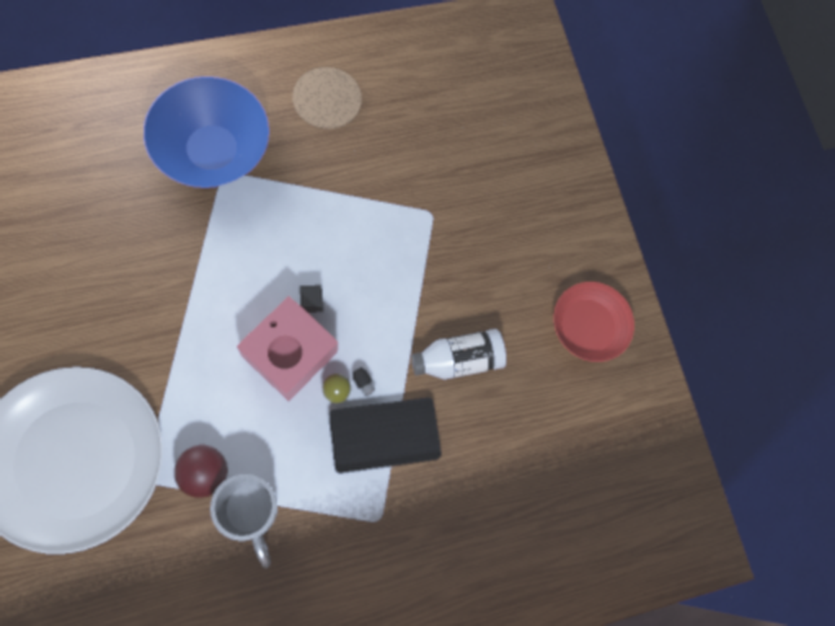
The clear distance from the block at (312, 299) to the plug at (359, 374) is 0.10 metres.
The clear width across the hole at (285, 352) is 0.05 metres.
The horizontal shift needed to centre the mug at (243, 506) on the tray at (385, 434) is 0.20 metres.
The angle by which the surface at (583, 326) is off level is 0°.
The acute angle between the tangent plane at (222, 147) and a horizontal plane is 0°.
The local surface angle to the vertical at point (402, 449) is 90°.
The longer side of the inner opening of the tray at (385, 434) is 0.14 metres.
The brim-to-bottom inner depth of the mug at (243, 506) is 0.07 metres.
